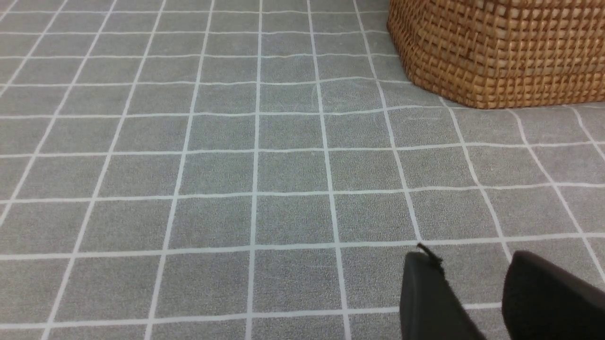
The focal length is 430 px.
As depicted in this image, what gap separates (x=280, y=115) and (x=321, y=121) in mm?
30

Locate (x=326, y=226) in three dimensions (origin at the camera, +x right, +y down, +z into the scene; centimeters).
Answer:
(1.2, 3.0, 24.8)

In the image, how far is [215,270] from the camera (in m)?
0.227

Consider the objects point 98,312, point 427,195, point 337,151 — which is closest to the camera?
point 98,312

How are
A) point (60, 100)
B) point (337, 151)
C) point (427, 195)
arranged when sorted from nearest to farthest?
1. point (427, 195)
2. point (337, 151)
3. point (60, 100)

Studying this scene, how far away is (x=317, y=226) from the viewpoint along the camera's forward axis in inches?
9.76

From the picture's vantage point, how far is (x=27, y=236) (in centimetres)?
23.7

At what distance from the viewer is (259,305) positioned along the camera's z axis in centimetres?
21.5

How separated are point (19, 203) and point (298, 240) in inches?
6.52

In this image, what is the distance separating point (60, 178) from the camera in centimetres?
26.6

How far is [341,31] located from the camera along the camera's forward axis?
0.397 m

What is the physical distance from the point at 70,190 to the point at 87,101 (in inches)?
3.43

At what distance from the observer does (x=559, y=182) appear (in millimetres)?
277

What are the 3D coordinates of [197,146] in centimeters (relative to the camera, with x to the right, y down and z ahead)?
(-7.3, -2.0, 28.9)

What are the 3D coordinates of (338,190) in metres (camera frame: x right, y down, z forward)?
(0.021, 0.009, 0.267)

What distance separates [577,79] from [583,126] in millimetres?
35

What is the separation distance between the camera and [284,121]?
310 millimetres

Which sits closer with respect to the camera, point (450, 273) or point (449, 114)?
point (450, 273)

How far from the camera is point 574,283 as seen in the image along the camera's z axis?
95 millimetres

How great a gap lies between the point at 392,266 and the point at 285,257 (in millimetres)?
58

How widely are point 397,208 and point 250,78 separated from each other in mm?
164

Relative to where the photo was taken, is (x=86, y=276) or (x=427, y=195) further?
(x=427, y=195)

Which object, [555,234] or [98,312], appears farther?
[555,234]
